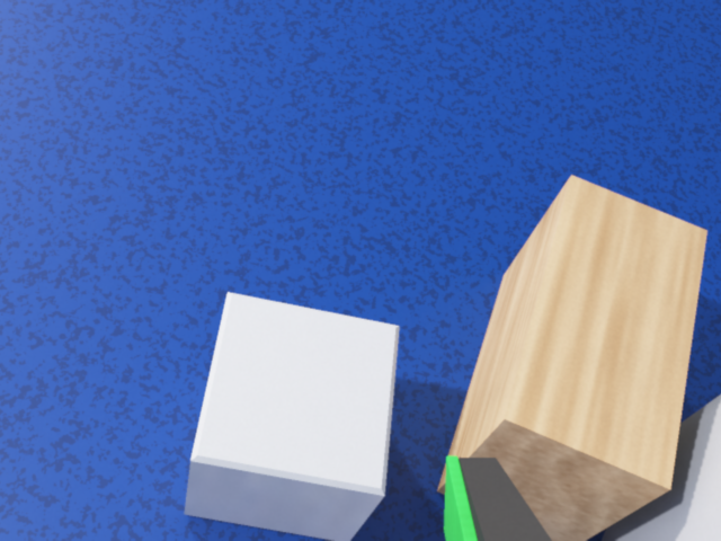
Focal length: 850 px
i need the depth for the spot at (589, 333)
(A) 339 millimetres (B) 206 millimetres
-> B
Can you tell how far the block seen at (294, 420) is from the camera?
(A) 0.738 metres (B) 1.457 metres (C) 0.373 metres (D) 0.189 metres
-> D
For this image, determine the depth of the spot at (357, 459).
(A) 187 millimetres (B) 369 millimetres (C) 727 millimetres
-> A
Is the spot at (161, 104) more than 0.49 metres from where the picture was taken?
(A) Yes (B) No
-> B
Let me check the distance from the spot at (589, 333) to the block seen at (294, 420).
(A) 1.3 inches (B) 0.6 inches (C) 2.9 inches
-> C
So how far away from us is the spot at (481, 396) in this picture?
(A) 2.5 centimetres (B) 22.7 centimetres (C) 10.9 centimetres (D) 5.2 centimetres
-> B
